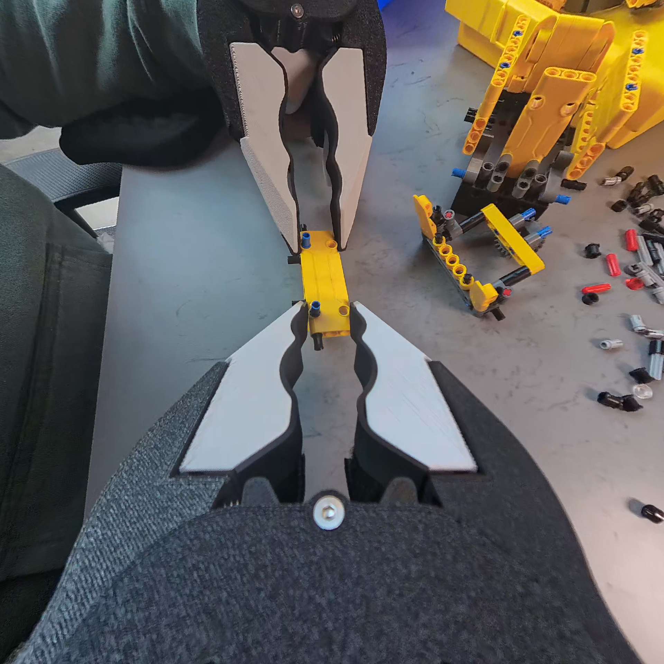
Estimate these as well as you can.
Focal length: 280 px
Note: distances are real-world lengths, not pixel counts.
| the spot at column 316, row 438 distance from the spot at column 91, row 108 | 0.34 meters |
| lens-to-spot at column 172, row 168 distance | 0.25 meters |
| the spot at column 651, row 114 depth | 0.18 meters |
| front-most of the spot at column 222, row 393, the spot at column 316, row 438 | The spot at column 222, row 393 |
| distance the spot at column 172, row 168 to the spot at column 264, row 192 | 0.15 meters |
